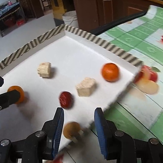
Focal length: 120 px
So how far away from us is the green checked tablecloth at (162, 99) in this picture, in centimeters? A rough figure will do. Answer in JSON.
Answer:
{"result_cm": 16}
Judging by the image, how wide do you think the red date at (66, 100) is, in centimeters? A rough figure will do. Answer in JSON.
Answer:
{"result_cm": 2}
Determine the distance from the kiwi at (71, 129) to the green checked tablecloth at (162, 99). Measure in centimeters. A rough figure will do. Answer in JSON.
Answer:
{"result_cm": 16}
